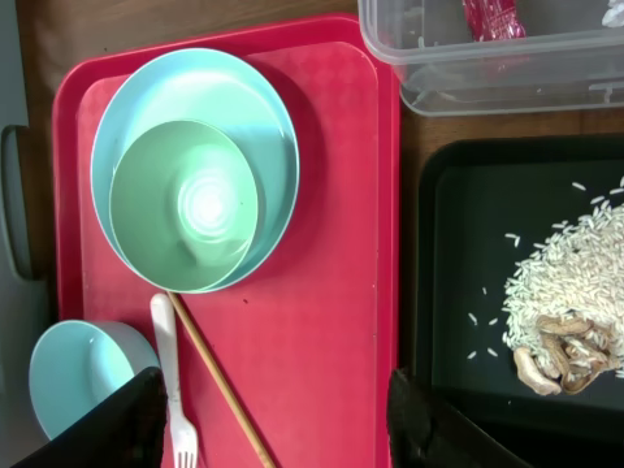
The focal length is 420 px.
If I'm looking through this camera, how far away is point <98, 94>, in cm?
35.9

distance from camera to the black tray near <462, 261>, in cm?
28.2

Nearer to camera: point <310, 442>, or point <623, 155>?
point <623, 155>

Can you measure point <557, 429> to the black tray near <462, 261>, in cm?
11.6

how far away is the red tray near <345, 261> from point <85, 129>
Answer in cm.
26.4

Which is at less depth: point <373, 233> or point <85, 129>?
point <373, 233>

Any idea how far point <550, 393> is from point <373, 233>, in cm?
14.5

